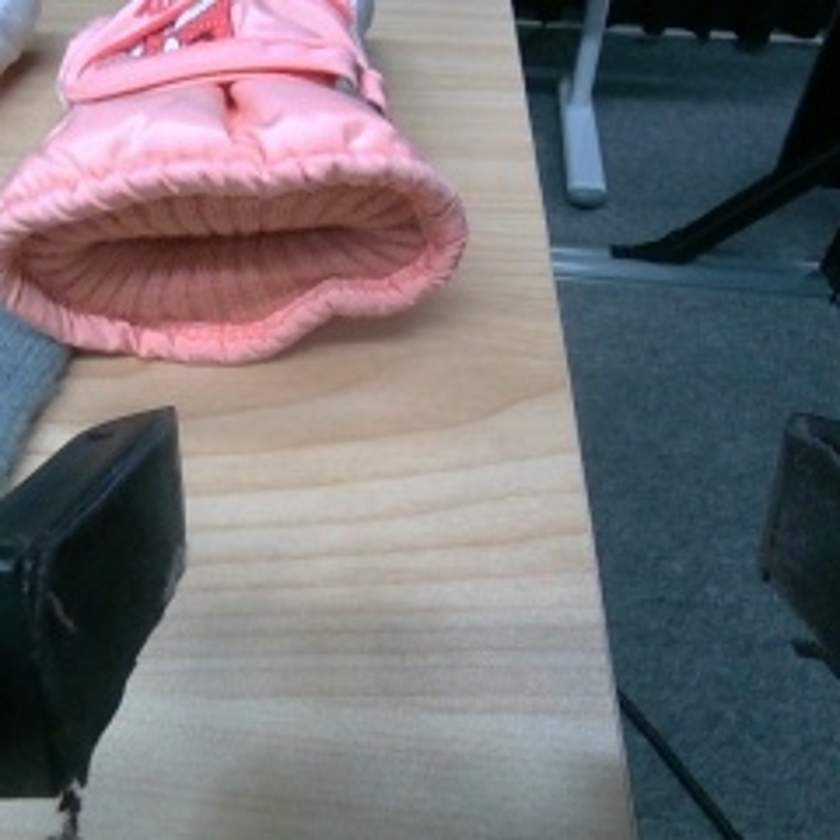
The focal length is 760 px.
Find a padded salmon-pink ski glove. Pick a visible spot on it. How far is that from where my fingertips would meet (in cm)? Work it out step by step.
Where the fingertips would meet: pixel (457, 463), depth ≈ 11.2 cm
Padded salmon-pink ski glove: pixel (225, 211), depth ≈ 15.1 cm
Forward = object depth − fingertip depth = 15.1 − 11.2 = 3.9 cm
Right of the fingertips ≈ -4.3 cm
Down from the fingertips ≈ -4.8 cm
Straight-line distance = √(forward² + right² + down²) = √(3.9² + (-4.3)² + (-4.8)²) = 7.5 cm
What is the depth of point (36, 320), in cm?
16.3
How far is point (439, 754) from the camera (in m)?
0.116
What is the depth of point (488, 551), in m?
0.142
